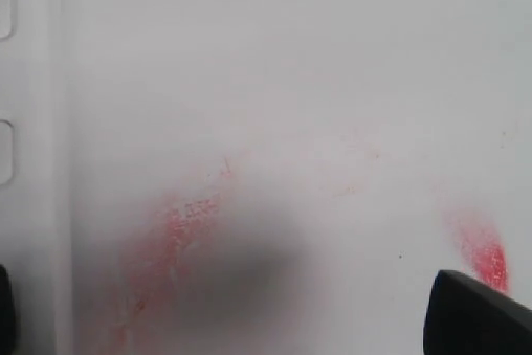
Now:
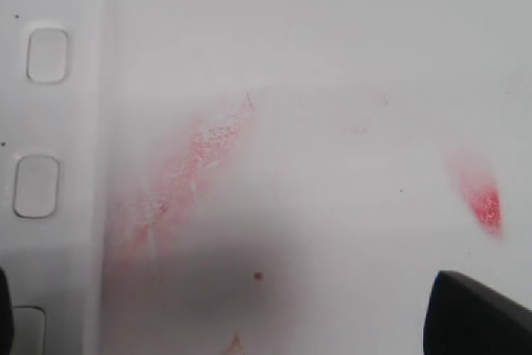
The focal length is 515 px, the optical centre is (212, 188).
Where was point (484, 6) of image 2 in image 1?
[477, 34]
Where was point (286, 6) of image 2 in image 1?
[261, 52]
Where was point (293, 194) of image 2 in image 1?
[283, 272]
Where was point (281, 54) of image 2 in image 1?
[259, 109]
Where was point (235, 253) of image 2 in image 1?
[224, 348]
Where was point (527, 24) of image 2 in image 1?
[525, 51]
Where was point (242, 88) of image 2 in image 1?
[219, 153]
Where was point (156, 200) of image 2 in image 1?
[132, 295]
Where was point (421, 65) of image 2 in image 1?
[413, 109]
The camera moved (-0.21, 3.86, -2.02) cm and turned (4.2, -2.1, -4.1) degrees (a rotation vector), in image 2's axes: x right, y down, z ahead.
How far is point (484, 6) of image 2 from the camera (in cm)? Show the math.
Match in image 1: (477, 34)
Lens distortion: small
Corrected for the turn = (477, 34) rotated by (-4.2, 2.1, 4.1) degrees = (505, 92)
Parallax in y = 92 − 6 = 86 px
Pixels from centre = 92 − 188 = -96 px
Depth = (focal length × move down − pixels from centre × move ahead) / parallax = (515 × 3.86 − (-96) × (-2.02)) / 86 = (1987.9 − 193.92) / 86 = 1793.98 / 86 = 20.9 cm
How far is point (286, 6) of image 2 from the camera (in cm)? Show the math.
Match in image 1: (261, 52)
Lens distortion: small
Corrected for the turn = (261, 52) rotated by (-4.2, 2.1, 4.1) degrees = (287, 96)
Parallax in y = 96 − 6 = 90 px
Pixels from centre = 96 − 188 = -92 px
Depth = (focal length × move down − pixels from centre × move ahead) / parallax = (515 × 3.86 − (-92) × (-2.02)) / 90 = (1987.9 − 185.84) / 90 = 1802.06 / 90 = 20.0 cm
